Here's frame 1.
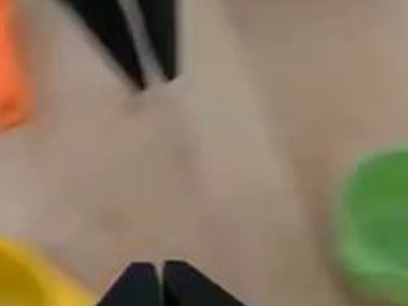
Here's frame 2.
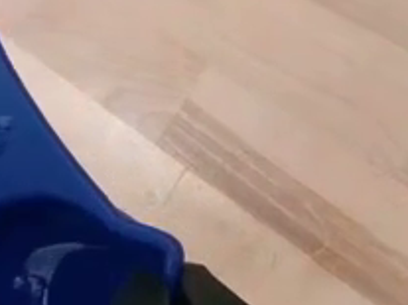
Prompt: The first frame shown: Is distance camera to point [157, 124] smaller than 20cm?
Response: No.

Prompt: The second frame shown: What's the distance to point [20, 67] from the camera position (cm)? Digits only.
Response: 35.9

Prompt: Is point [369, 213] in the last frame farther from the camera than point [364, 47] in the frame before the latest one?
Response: No.

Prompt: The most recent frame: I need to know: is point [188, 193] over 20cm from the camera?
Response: Yes.

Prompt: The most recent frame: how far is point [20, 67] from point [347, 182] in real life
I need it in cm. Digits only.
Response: 19.3

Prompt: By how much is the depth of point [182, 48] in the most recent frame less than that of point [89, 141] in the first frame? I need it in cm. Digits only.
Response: 5.9

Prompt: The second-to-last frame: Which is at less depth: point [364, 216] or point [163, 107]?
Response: point [364, 216]

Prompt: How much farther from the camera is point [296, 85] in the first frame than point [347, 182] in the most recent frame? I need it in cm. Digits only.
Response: 12.3

